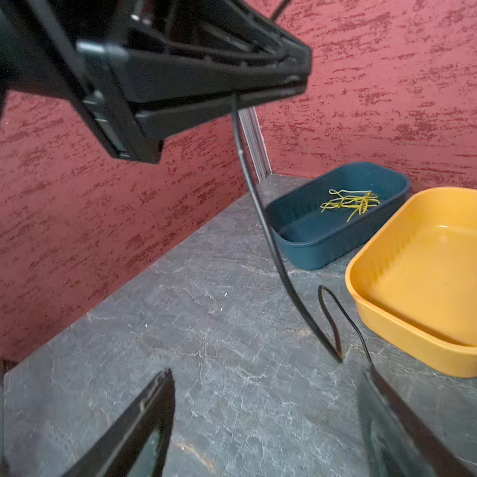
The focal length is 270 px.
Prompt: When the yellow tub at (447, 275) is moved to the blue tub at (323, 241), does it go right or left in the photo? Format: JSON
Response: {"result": "left"}

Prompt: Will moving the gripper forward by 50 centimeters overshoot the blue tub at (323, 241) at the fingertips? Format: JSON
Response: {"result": true}

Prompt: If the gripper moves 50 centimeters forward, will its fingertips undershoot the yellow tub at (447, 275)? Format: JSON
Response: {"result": false}

